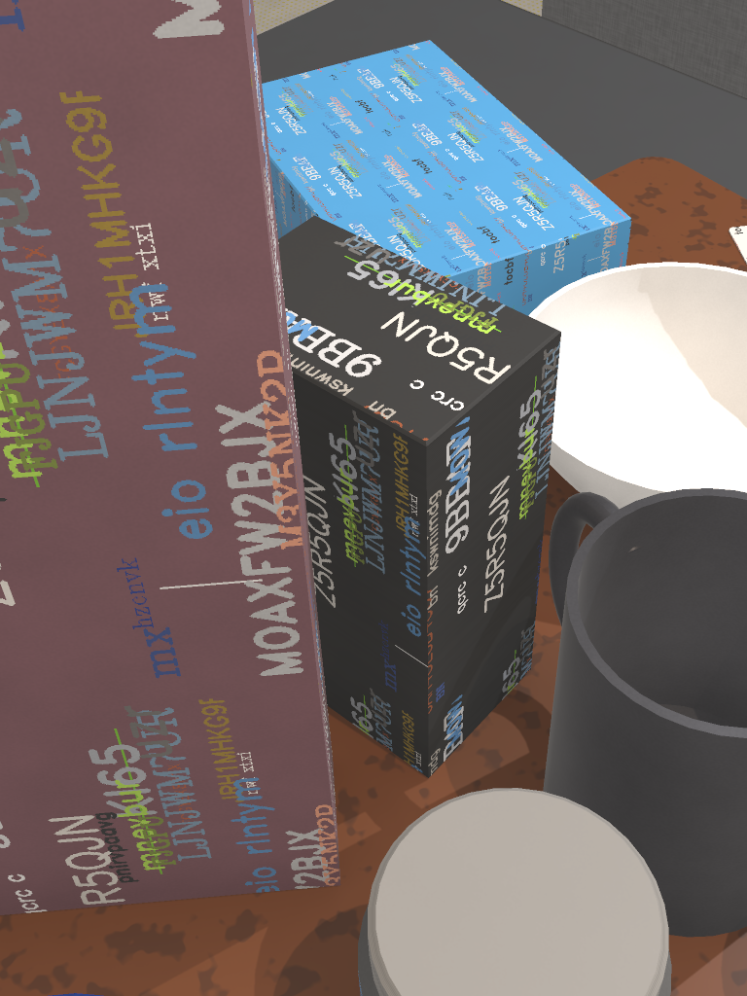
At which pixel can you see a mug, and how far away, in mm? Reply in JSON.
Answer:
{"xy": [679, 658], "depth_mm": 426}

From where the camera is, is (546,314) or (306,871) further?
(546,314)

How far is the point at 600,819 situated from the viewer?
304 millimetres

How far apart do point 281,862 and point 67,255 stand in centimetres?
22.7

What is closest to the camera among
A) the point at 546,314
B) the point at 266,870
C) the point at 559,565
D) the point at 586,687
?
the point at 586,687

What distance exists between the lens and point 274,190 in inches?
24.27

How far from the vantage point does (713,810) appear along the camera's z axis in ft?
1.108

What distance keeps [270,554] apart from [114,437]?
49 millimetres

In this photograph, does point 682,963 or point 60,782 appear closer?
point 60,782

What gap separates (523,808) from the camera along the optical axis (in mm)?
307

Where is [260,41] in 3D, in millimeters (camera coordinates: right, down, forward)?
(-73, -293, 815)

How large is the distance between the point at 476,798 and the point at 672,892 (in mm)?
99

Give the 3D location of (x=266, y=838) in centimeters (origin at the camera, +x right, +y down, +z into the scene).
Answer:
(-3.2, 10.2, 38.1)

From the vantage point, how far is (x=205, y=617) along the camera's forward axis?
30.5cm

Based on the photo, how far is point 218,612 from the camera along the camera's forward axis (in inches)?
11.95

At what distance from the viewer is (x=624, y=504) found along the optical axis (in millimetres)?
469

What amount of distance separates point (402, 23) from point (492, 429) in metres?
0.561

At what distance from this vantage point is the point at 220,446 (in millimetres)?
265
